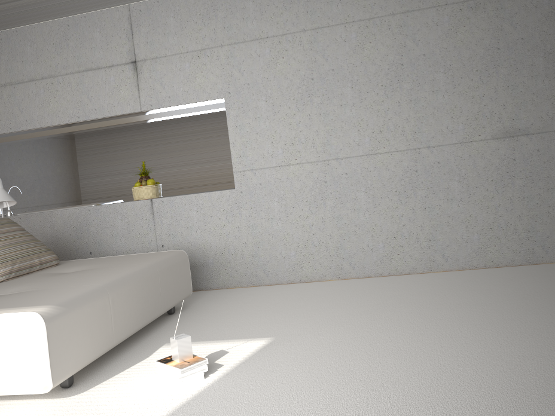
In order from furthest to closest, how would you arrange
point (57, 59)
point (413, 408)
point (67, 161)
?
point (67, 161) > point (57, 59) > point (413, 408)

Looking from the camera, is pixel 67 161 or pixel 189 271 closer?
pixel 189 271

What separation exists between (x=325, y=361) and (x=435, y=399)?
78 cm

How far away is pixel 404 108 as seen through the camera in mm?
5051

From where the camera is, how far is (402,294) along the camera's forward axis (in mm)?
4439

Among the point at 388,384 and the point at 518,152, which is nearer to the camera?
the point at 388,384

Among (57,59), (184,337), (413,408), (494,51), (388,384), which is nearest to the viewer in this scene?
(413,408)

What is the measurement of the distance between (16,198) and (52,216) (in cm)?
314

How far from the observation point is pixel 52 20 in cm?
572

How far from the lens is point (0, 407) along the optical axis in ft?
9.90

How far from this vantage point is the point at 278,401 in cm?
265

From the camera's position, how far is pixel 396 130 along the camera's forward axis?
5084 mm

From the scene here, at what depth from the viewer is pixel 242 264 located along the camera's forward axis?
5505mm

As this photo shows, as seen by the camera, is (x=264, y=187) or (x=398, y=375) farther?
(x=264, y=187)

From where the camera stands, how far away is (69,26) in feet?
18.6

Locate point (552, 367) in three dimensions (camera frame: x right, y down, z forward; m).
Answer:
(1.33, 0.77, 2.67)

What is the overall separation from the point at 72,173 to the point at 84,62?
4.88 meters

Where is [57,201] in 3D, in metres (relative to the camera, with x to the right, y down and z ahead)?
(-4.01, -0.12, 9.59)

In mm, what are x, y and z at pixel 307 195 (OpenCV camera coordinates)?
(301, -126, 5310)

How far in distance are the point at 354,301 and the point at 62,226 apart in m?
3.41

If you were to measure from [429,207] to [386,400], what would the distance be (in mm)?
2865

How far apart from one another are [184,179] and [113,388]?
7011 mm

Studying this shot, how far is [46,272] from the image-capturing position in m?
4.51
